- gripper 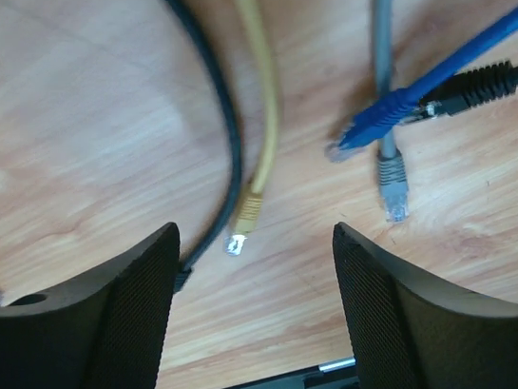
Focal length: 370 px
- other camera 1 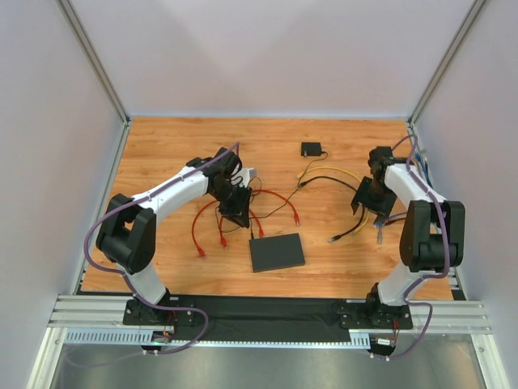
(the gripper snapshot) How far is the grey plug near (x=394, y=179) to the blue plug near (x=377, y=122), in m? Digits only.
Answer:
0.045
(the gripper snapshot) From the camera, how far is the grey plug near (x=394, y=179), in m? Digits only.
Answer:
0.176
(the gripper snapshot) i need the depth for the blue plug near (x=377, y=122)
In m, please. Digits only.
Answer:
0.140
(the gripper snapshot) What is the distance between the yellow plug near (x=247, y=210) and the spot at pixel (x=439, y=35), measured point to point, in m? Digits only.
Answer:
0.115
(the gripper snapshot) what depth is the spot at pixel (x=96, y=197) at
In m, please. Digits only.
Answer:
0.188
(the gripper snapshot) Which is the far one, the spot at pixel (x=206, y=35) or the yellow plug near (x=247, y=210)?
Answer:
yellow plug near (x=247, y=210)
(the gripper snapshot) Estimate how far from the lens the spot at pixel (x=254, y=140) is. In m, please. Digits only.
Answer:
0.166
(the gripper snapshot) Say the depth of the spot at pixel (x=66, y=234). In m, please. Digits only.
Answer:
0.208
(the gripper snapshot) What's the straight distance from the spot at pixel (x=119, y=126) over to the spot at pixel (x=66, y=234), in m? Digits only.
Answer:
0.086
